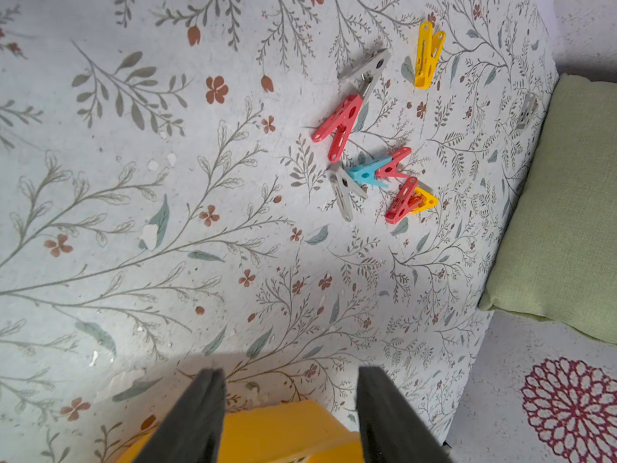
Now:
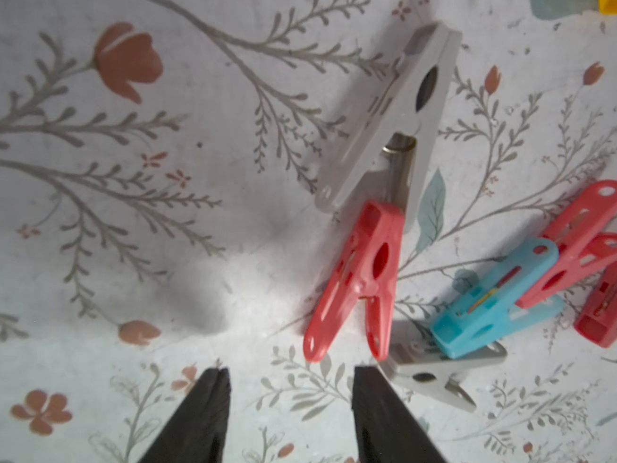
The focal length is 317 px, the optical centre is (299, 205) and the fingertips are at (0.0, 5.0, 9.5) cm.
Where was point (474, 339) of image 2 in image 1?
[362, 177]
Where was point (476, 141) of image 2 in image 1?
[379, 101]
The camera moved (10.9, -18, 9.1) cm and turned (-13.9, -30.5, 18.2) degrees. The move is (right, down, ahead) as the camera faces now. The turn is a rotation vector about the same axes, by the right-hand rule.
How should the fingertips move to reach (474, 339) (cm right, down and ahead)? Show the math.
In image 1: (362, 177)
Lens distortion: small
With the camera's turn undone = (362, 177) rotated by (13.9, 30.5, -18.2) degrees = (559, 13)
Parallax in y = 13 - 339 = -326 px
Pixels from centre = 13 - 205 = -192 px
Depth = (focal length * move down - pixels from centre * move ahead) / parallax = (317 * (-18) - (-192) * 9.1) / (-326) = (-5706 - (-1747.2)) / (-326) = -3958.8 / (-326) = 12.1 cm
Right of the camera ~ 6.7 cm
Down from the camera ~ 4.8 cm
Offset = (right, down, depth) - fingertips = (6.7, 4.8, 12.1) - (0.0, 5.0, 9.5) = (6.7, -0.2, 2.6) cm
Between the fingers? no
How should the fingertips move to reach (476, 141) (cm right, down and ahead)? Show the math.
In image 1: (379, 101)
Lens distortion: small
With the camera's turn undone = (379, 101) rotated by (13.9, 30.5, -18.2) degrees = (563, -119)
Parallax in y = -119 - 141 = -260 px
Pixels from centre = -119 - 205 = -324 px
Depth = (focal length * move down - pixels from centre * move ahead) / parallax = (317 * (-18) - (-324) * 9.1) / (-260) = (-5706 - (-2948.4)) / (-260) = -2757.6 / (-260) = 10.6 cm
Right of the camera = (x - centre x) * depth / focal length = (476 - 299) * 10.6 / 317 = 5.9 cm
Down from the camera = (y - centre y) * depth / focal length = (141 - 205) * 10.6 / 317 = -2.1 cm
Offset = (right, down, depth) - fingertips = (5.9, -2.1, 10.6) - (0.0, 5.0, 9.5) = (5.9, -7.1, 1.1) cm
Between the fingers? no
